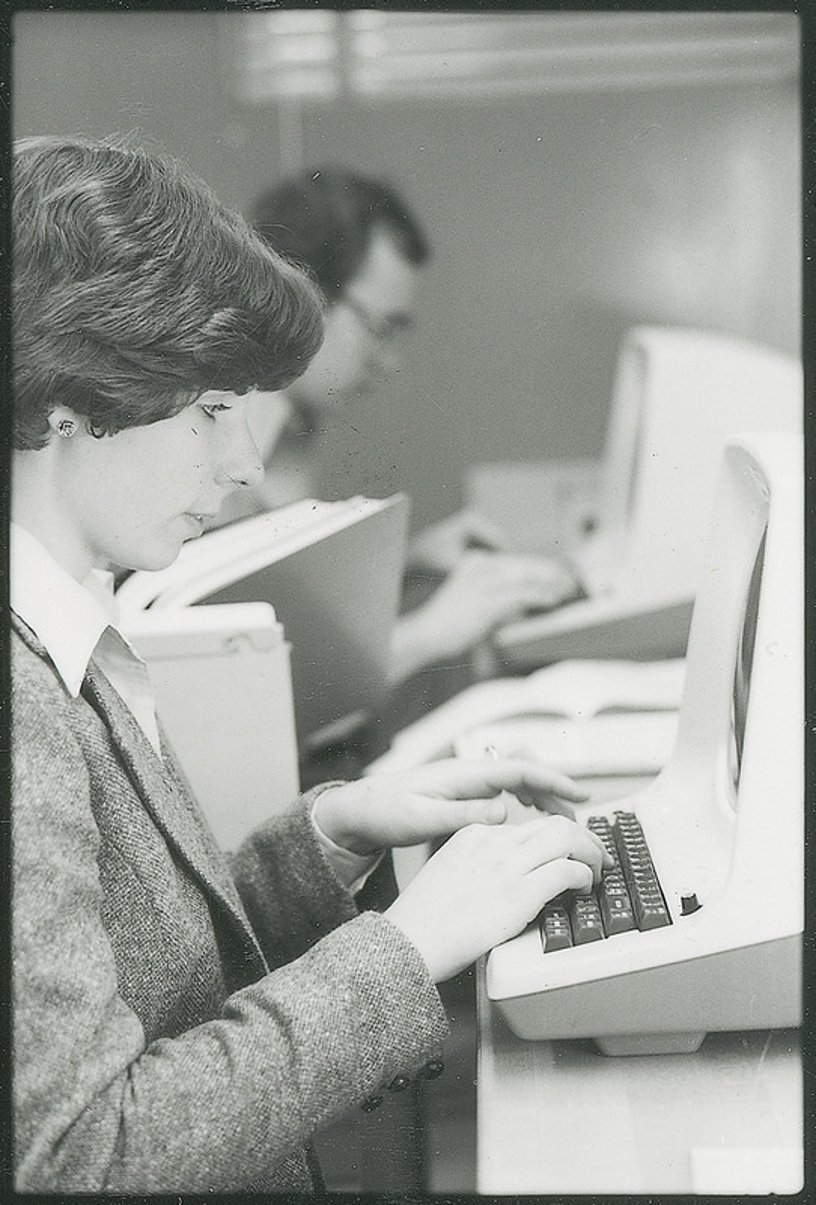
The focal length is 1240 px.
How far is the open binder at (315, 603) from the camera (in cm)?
118.3
